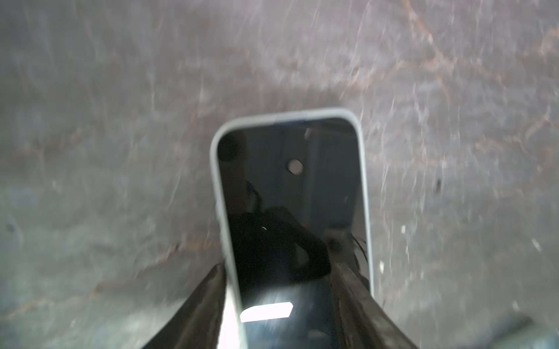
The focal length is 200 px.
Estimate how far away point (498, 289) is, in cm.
16.0
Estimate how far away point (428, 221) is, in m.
0.134
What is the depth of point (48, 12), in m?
0.074
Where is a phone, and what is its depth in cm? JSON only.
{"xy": [288, 160], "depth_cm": 9.4}
